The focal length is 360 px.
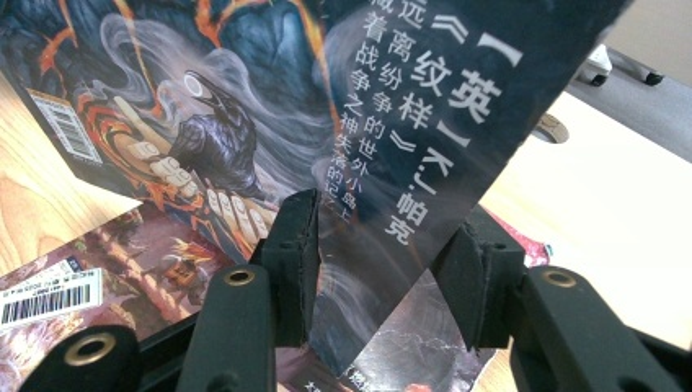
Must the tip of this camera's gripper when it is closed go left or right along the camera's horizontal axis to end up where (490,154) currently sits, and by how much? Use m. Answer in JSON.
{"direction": "right", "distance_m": 0.022}

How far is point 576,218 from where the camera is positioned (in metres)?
0.28

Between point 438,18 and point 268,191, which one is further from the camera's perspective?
point 268,191

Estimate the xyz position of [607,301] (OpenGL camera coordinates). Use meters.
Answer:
(0.174, -0.070, -0.233)

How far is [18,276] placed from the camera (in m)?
0.17

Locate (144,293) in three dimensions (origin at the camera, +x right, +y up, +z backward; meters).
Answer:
(-0.094, -0.046, -0.165)

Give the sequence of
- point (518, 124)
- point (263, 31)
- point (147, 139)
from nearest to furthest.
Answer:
point (518, 124) < point (263, 31) < point (147, 139)

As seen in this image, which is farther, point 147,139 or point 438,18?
point 147,139

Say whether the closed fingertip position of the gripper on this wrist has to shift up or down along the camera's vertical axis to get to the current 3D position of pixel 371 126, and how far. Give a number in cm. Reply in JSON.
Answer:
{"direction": "up", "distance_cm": 2.4}

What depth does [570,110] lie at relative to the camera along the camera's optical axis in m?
0.37

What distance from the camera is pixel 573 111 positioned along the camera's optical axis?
1.219 feet

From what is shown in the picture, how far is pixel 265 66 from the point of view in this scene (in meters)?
0.10

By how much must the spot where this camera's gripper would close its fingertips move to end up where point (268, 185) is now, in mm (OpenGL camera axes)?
(-37, 10, -17)

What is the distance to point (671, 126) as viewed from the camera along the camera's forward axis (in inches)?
60.83

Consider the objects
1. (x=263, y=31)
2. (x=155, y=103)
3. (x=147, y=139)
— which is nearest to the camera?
(x=263, y=31)

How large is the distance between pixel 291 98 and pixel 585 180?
0.987ft

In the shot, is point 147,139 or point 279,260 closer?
point 279,260

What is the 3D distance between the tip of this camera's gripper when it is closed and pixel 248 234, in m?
0.07

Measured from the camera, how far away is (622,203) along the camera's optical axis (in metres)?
0.29

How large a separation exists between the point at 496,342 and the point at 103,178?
0.20 metres

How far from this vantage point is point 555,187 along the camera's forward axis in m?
0.29

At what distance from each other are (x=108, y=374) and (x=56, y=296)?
0.502 ft

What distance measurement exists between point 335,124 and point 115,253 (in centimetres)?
14.2

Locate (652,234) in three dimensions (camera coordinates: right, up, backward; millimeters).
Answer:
(242, -31, -278)

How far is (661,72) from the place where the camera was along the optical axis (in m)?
1.12

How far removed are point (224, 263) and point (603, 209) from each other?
292 millimetres

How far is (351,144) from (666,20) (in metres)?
1.44
